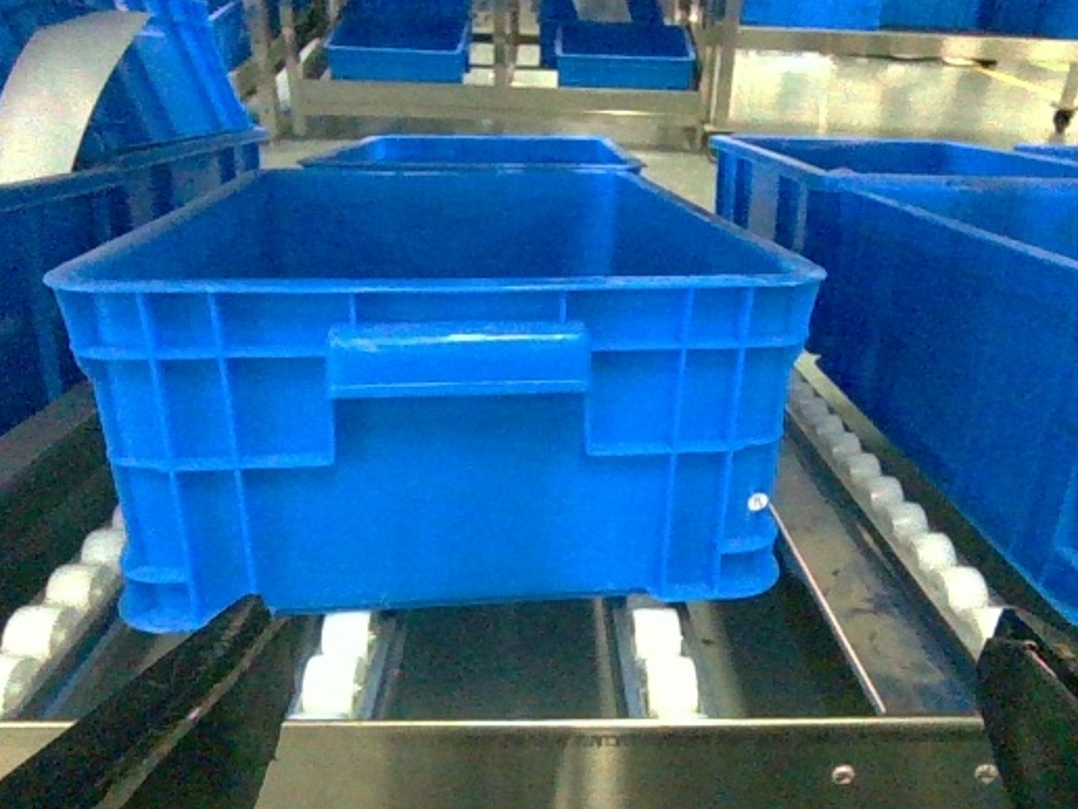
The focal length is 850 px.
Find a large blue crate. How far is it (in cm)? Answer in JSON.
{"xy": [356, 371], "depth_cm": 32.0}
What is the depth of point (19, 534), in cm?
47.4
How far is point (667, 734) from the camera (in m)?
0.31
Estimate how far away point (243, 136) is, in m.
1.02
